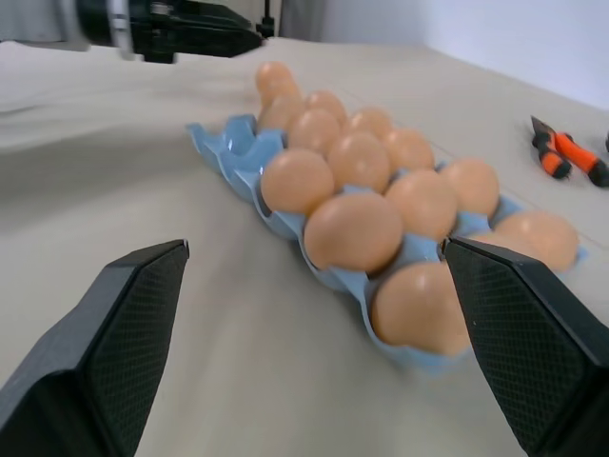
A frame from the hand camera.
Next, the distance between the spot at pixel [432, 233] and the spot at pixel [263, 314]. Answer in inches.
3.9 in
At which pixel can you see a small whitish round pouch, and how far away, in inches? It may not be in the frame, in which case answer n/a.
n/a
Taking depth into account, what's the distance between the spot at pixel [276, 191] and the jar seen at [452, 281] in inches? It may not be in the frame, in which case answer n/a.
n/a
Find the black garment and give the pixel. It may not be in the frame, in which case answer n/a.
n/a
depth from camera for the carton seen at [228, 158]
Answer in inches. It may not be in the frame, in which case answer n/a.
10.0 in
